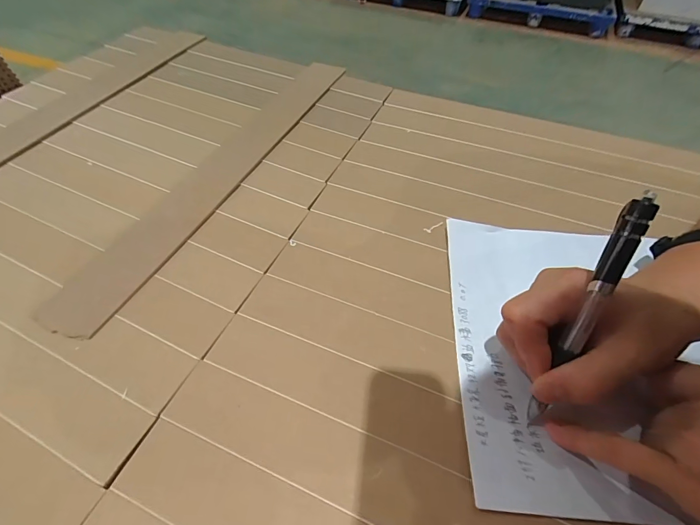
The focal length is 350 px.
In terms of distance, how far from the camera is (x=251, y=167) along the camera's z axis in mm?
362

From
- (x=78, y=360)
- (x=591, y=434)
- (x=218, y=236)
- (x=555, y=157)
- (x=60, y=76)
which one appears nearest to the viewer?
(x=591, y=434)

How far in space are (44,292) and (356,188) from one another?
0.269 meters

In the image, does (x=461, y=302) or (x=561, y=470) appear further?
(x=461, y=302)

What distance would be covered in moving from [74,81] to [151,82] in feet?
0.336

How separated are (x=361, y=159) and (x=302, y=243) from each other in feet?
0.413

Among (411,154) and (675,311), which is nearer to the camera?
(675,311)

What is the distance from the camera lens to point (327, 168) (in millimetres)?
365

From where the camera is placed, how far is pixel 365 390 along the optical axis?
0.757 feet

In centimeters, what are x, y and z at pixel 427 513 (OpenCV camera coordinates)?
(4.1, 13.4, 19.0)

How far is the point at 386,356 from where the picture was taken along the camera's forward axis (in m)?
0.246

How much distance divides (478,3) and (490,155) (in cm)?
252.0

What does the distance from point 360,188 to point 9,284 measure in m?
0.295

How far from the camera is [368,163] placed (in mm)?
374

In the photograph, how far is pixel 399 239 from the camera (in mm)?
312

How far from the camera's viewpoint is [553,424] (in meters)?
0.213

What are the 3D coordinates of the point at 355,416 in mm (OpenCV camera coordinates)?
(3, 96, 221)

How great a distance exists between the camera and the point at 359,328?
25.9cm

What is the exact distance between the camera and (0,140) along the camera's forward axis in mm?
387

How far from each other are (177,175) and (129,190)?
46 mm

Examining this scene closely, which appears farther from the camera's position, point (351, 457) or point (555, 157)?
point (555, 157)

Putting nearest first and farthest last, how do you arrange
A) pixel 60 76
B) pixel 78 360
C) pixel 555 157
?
pixel 78 360 → pixel 555 157 → pixel 60 76

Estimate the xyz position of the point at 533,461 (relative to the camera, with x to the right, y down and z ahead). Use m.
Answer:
(0.107, 0.115, 0.205)
